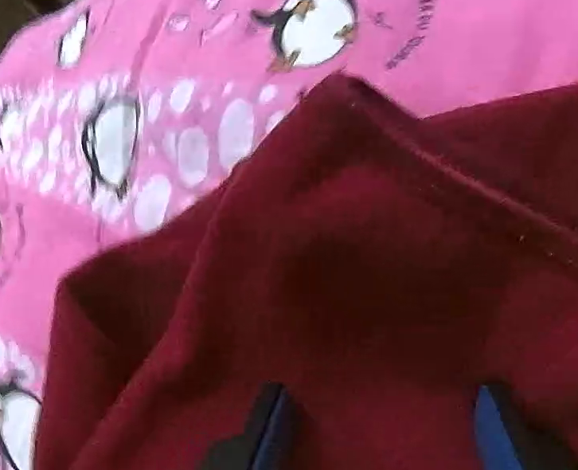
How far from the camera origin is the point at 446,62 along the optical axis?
0.425ft

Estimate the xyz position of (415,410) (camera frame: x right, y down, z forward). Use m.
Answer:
(0.027, 0.038, 0.100)

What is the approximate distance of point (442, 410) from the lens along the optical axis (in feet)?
0.320

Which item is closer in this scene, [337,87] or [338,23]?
[337,87]

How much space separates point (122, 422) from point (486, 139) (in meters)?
0.115

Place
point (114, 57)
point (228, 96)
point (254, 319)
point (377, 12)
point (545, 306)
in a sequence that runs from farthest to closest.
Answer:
point (114, 57)
point (228, 96)
point (377, 12)
point (254, 319)
point (545, 306)

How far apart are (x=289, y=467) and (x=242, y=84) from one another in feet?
0.408

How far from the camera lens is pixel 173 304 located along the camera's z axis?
134 mm

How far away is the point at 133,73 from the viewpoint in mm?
212

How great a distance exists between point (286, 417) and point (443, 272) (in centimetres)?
4.7

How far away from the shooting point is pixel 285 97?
6.07 inches

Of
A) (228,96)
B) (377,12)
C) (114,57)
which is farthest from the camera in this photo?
(114,57)

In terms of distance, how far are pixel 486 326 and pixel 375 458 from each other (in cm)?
3.8

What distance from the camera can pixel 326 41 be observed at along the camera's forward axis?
15.5 cm

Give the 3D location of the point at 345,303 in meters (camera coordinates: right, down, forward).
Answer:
(0.012, 0.015, 0.106)

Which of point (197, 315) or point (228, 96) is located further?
point (228, 96)

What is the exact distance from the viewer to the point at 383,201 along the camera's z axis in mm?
100

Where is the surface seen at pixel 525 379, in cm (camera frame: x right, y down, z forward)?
(4.8, 3.0, 8.9)

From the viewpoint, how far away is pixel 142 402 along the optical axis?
12.2 cm

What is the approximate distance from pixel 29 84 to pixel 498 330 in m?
0.342

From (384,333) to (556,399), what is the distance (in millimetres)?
40

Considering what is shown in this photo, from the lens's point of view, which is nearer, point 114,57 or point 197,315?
point 197,315

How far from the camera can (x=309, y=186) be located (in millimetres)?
108
